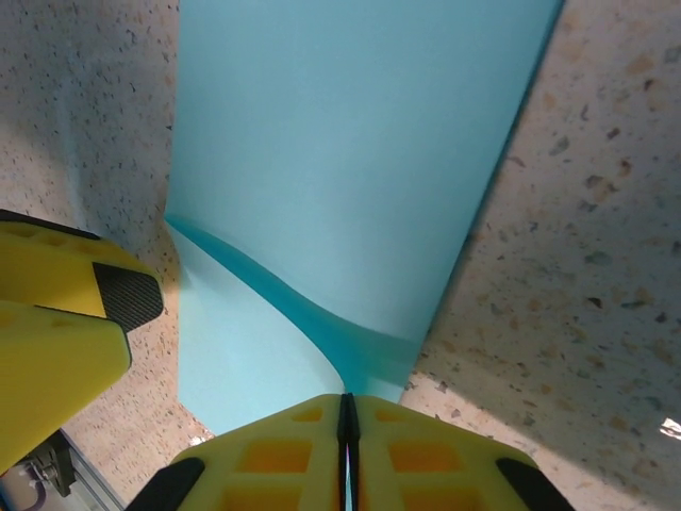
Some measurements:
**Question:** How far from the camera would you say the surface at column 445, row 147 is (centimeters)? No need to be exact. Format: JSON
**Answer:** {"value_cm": 8}

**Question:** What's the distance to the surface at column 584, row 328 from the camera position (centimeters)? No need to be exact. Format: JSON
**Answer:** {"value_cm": 8}

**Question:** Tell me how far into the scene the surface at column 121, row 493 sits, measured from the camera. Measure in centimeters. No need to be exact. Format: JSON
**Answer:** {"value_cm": 29}

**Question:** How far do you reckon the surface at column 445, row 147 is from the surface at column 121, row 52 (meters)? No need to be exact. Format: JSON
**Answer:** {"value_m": 0.12}

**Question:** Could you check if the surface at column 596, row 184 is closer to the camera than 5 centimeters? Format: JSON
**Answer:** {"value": false}

